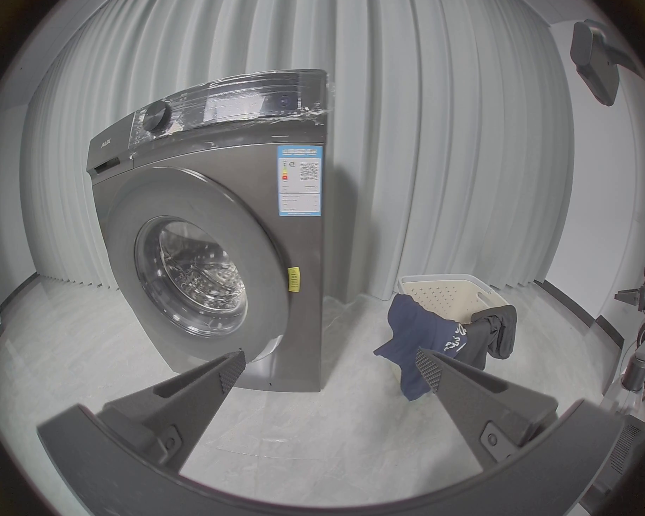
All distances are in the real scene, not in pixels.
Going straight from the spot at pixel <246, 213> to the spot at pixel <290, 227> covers 0.08 m.
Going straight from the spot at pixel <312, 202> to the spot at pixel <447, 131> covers 0.85 m.
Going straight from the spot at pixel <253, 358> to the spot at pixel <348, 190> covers 0.72 m.
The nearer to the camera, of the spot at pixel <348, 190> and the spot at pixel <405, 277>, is the spot at pixel <405, 277>.
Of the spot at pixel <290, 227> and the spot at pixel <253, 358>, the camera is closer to the spot at pixel <290, 227>.
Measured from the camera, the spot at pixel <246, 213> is 0.25 m away.
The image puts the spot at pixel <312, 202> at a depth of 0.29 m.
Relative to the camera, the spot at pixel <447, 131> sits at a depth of 0.64 m.
